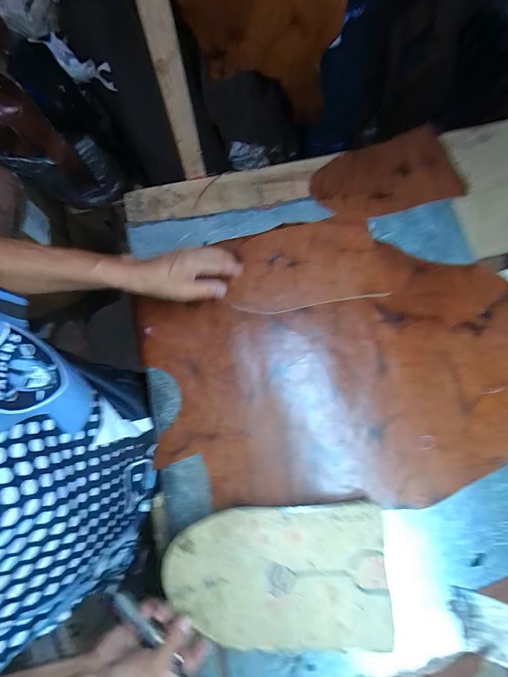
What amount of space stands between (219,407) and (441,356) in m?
0.393

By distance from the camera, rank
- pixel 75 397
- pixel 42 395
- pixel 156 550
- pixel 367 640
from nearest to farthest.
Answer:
1. pixel 42 395
2. pixel 75 397
3. pixel 367 640
4. pixel 156 550

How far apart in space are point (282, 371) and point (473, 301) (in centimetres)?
37.3

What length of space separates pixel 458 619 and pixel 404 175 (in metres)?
0.739

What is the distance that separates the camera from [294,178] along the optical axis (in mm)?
561

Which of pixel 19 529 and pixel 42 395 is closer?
pixel 19 529

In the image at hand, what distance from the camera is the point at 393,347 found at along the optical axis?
49.0cm

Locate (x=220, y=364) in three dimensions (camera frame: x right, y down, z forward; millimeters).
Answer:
(-57, 43, 474)

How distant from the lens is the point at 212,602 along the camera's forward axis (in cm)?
35.3

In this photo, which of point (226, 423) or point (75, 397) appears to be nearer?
point (75, 397)

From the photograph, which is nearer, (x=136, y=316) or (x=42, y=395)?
(x=42, y=395)

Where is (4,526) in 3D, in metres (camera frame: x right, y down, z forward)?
(-0.170, 0.129, 0.192)

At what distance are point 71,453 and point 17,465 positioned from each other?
0.181 ft

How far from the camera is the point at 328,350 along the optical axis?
48.1 cm

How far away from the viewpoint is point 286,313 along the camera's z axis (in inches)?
19.59

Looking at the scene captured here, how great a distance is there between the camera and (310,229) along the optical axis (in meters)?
0.525

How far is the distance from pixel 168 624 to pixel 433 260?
27.08 inches

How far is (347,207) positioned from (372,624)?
640 mm

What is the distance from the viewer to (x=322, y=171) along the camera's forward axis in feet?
1.824

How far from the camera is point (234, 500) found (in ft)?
1.399

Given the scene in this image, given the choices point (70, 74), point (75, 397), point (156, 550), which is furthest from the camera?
point (70, 74)

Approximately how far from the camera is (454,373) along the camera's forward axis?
483 mm

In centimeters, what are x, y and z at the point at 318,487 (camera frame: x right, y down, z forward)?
(10.0, 23.0, 43.5)
